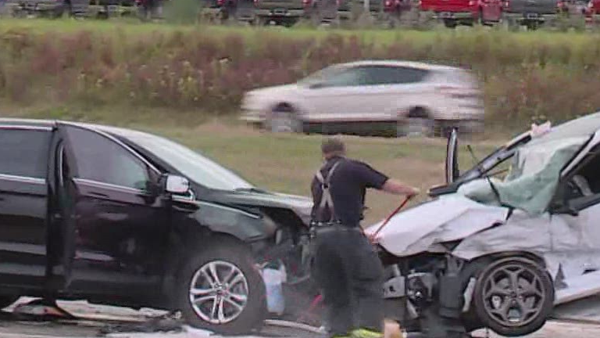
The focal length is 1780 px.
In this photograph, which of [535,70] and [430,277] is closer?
[430,277]

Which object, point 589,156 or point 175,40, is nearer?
point 589,156

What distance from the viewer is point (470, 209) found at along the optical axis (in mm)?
12954

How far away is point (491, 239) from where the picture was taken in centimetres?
1286

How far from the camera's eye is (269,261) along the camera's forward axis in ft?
43.6

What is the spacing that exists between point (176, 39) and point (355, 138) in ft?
26.7

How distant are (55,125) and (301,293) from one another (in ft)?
7.78

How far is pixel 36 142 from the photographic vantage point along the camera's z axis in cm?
1384

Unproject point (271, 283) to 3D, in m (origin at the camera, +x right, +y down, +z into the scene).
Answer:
(-0.21, 0.85, 13.25)

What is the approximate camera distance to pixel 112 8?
165 ft

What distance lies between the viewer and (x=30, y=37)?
39.6m

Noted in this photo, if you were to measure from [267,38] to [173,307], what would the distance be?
26.0 metres

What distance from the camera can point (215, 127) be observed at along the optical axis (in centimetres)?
3510

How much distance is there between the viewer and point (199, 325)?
1323 cm

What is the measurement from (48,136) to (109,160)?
0.55m

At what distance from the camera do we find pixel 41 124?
13905mm

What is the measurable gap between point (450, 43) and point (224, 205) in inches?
1028

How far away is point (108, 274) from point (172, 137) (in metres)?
18.9

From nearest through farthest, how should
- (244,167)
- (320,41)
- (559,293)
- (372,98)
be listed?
(559,293), (244,167), (372,98), (320,41)

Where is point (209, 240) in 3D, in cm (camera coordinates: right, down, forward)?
(-67, 53, 1329)

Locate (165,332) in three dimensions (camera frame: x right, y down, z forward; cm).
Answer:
(-101, 123, 1340)

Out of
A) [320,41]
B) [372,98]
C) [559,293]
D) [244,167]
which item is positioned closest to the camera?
[559,293]

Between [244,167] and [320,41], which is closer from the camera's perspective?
[244,167]
